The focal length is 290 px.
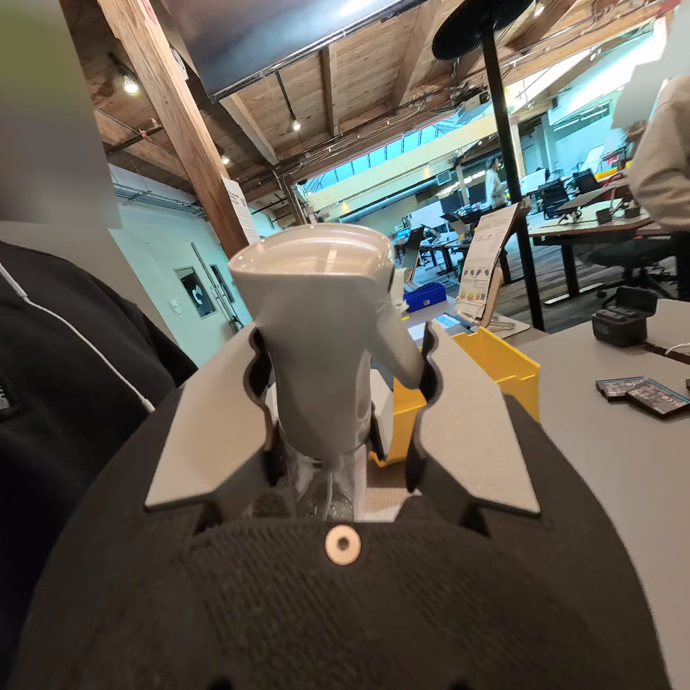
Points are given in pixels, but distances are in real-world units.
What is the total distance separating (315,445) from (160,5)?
2799 millimetres

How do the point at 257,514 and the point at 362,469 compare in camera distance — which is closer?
the point at 257,514

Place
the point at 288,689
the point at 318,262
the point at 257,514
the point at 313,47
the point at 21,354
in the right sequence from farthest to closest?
the point at 313,47 > the point at 21,354 > the point at 318,262 > the point at 257,514 > the point at 288,689

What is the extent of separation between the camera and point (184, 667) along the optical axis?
0.124 ft

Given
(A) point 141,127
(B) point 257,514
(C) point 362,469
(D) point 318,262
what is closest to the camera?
(B) point 257,514

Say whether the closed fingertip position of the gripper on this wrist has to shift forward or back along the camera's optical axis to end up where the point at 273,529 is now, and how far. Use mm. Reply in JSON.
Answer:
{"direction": "back", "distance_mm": 101}

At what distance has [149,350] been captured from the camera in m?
0.333

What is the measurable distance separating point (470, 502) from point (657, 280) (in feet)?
11.006

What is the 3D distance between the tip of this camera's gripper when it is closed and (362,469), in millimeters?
94

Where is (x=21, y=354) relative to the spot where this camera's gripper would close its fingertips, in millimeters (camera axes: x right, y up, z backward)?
(-228, -21, -51)

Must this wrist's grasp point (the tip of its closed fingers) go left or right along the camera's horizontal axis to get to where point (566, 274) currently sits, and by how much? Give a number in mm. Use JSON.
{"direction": "right", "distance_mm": 2213}

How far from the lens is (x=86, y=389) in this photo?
228mm

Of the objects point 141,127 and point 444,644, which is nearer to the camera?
point 444,644

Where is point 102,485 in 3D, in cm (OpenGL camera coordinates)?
(-5.2, -3.0, -6.3)

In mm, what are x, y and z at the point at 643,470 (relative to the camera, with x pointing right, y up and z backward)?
(343, -145, -333)

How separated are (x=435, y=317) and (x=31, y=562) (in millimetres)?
1781

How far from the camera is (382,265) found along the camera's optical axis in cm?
10.1

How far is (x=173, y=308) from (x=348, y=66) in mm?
4058

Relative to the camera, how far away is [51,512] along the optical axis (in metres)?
0.174

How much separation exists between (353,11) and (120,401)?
7.676 feet

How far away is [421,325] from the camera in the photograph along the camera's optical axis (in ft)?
5.581

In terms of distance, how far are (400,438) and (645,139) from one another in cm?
134.8

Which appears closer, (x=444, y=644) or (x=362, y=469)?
(x=444, y=644)

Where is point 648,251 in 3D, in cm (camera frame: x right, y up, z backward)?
(215.5, 66.5, -205.8)

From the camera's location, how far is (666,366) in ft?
1.496

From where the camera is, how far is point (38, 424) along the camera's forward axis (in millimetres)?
186

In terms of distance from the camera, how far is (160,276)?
13.125 ft
